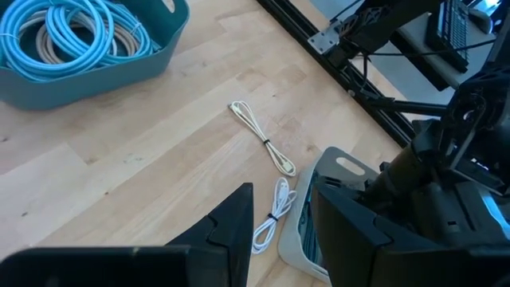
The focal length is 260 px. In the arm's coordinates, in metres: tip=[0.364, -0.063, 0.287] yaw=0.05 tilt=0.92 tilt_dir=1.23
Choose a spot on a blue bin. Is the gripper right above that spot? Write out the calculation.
Blue bin: at (29, 95)
Going straight down, the gripper lands at: (168, 251)
Gap right in the image ≈ -0.196 m
Gap up in the image ≈ 0.165 m
Image right, in the arm's axes = (cos(yaw), sin(yaw)) = (cos(0.05), sin(0.05)) = (0.999, 0.050)
Image up, in the arm's axes = (-sin(yaw), cos(yaw)) = (-0.050, 0.999)
Move = gap right × image right + gap up × image up = -0.196 × (0.999, 0.050) + 0.165 × (-0.050, 0.999) = (-0.204, 0.155) m
Target = tip + move = (0.364, -0.063) + (-0.204, 0.155) = (0.160, 0.092) m
Distance to move = √((-0.204)² + 0.155²) = 0.256 m
Lined up (within 0.02 m)? 0.256 ≥ 0.02, so no
